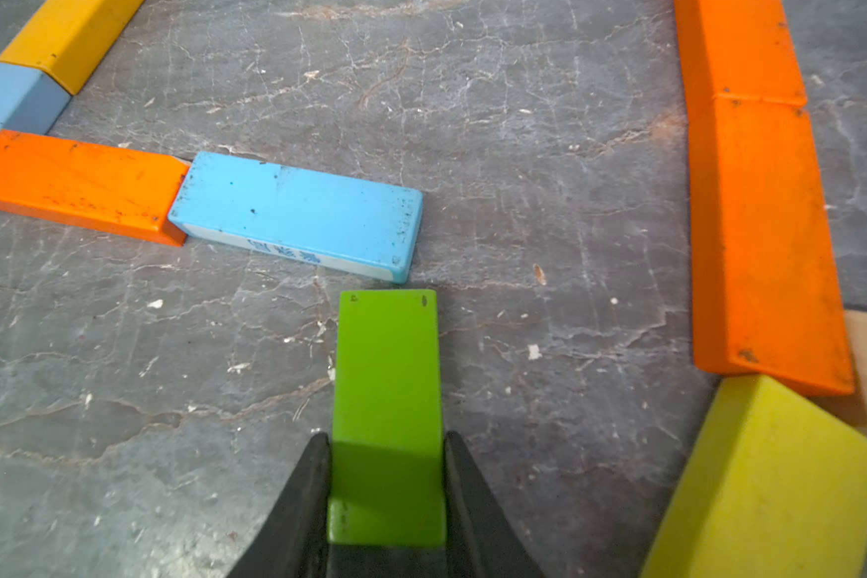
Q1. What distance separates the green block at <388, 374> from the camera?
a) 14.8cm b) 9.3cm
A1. b

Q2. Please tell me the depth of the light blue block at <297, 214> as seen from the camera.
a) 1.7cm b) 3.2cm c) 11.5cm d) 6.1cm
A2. c

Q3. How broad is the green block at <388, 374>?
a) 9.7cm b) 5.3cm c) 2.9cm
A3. c

